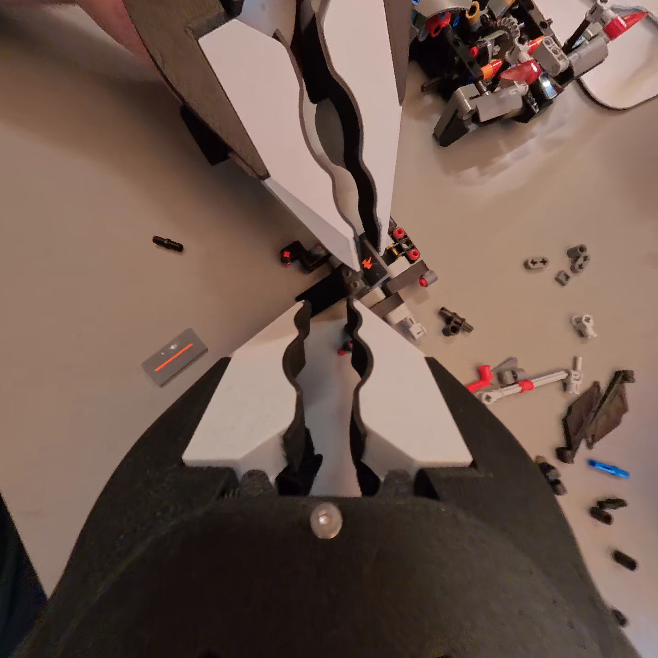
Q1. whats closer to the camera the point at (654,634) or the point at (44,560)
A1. the point at (44,560)

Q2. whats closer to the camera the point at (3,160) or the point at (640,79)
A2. the point at (3,160)

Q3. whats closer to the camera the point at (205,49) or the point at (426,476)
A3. the point at (426,476)

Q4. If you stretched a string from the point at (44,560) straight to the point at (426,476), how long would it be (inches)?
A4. 7.9 inches

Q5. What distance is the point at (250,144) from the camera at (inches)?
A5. 3.9 inches

